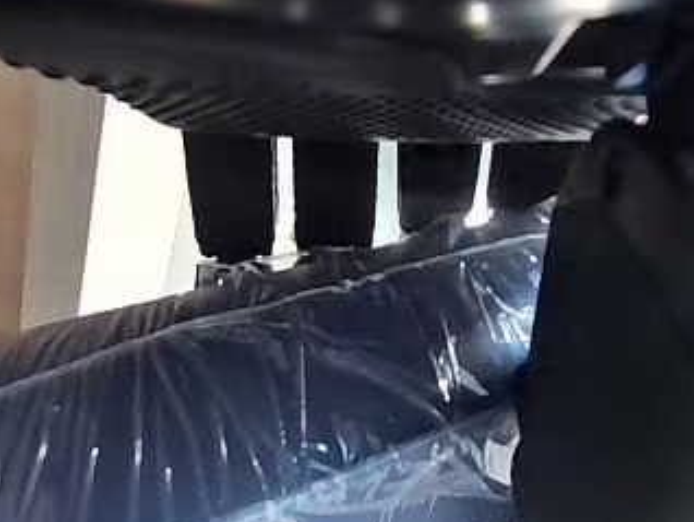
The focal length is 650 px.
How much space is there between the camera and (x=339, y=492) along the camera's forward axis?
7.7 cm

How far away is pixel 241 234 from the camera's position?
124 mm

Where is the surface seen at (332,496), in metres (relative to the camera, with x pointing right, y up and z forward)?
(-0.002, -0.028, 0.076)

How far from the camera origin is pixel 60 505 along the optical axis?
72 millimetres

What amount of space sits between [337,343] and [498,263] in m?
0.03

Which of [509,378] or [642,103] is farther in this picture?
[509,378]

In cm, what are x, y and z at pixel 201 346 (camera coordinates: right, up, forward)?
(-1.9, -1.1, 8.6)

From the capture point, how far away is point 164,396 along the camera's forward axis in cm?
8.1

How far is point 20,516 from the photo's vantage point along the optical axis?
0.07 meters

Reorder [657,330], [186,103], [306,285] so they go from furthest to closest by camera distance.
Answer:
[306,285] > [186,103] > [657,330]

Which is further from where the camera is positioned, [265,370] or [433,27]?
[265,370]

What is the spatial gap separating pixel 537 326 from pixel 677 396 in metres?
0.02

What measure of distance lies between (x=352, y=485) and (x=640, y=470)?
3.6 cm

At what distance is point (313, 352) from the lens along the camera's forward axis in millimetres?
87

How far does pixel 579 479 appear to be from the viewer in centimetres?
6.0

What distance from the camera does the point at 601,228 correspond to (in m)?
0.05

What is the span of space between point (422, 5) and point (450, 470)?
57 mm

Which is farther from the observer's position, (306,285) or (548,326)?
(306,285)

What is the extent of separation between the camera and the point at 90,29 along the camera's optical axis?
0.181ft

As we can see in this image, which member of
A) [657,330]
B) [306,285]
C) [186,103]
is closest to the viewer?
[657,330]

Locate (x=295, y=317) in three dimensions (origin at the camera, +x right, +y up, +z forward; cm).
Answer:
(-0.7, -0.8, 9.0)

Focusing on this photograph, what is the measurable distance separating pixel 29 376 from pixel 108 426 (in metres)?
0.01

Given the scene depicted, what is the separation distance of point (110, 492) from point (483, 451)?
4.4cm
